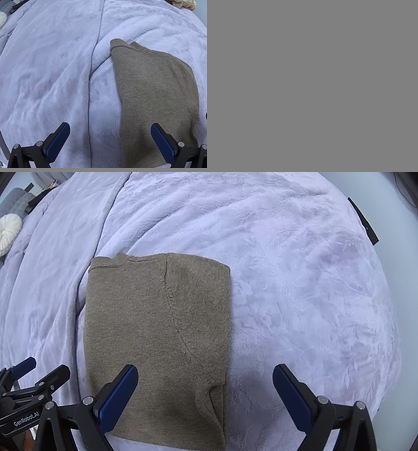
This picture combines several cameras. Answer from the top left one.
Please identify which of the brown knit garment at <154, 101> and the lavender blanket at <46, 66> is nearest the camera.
The brown knit garment sits closer.

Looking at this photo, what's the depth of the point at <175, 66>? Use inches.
7 in, roughly.

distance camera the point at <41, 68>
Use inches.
Estimated at 9 in.

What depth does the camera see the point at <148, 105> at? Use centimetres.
17 cm or so.

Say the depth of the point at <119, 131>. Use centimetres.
18 cm from the camera.

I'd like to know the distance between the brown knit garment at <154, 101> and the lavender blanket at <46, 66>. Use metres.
0.28 m or so.

